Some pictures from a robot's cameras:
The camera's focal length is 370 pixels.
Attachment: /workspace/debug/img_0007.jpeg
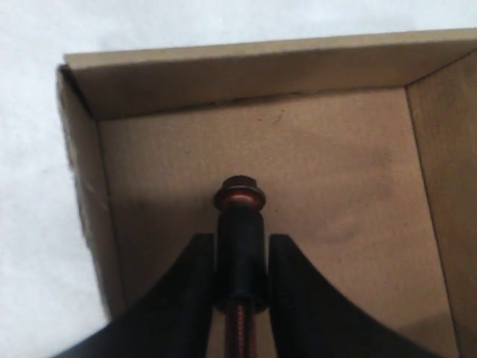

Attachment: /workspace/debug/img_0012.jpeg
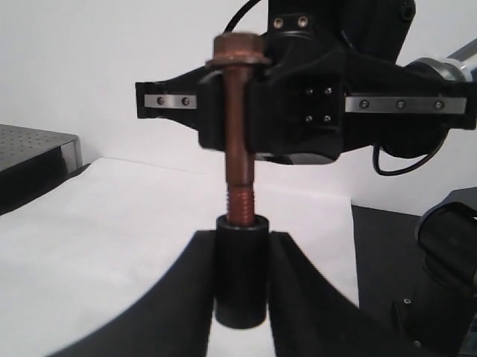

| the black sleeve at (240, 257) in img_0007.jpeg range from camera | 0.107 m |
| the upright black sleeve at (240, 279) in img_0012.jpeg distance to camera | 0.105 m |
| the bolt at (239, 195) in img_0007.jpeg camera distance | 0.119 m |
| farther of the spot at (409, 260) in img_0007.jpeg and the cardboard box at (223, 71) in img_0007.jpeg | the spot at (409, 260) in img_0007.jpeg |
